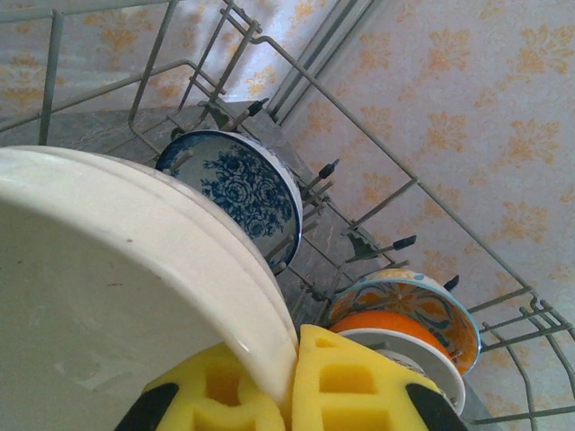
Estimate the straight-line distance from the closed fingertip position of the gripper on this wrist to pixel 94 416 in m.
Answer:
0.072

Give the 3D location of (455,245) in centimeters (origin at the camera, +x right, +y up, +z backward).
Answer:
(22.2, -4.5, -47.2)

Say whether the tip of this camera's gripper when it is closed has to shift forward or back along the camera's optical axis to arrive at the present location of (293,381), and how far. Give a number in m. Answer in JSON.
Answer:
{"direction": "back", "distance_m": 0.028}

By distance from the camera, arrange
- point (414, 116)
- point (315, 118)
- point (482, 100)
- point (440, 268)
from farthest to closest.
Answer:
point (315, 118), point (440, 268), point (414, 116), point (482, 100)

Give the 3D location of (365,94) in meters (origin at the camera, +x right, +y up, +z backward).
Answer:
(0.104, 0.165, -0.490)

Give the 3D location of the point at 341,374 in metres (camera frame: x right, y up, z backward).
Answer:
(0.010, -0.033, -0.071)

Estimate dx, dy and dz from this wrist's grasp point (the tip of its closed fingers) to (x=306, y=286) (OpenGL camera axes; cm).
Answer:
(1.5, -3.6, -24.3)

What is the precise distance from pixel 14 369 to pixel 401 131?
0.463 m

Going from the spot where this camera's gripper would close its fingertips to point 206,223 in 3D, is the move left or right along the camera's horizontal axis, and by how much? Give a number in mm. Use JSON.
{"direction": "left", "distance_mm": 17}

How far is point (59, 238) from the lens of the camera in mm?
95

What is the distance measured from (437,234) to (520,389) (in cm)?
23.4

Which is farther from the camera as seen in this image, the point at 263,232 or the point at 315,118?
the point at 315,118

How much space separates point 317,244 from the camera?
432 mm

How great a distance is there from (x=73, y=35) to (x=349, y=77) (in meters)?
0.340

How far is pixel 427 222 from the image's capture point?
0.487m

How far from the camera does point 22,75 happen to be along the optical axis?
0.927 feet

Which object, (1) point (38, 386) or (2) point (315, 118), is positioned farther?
(2) point (315, 118)

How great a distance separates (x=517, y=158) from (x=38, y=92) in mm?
492

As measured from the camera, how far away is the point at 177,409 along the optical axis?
56 millimetres

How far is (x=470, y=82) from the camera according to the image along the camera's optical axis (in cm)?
40.7

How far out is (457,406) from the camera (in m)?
0.245

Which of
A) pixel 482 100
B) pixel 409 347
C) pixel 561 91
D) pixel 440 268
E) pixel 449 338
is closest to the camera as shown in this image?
pixel 409 347

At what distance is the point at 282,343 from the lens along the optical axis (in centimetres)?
6.9

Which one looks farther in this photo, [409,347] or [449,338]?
[449,338]

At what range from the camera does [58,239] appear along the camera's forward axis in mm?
95

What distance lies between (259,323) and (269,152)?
18.0cm

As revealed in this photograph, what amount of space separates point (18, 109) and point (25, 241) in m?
0.285
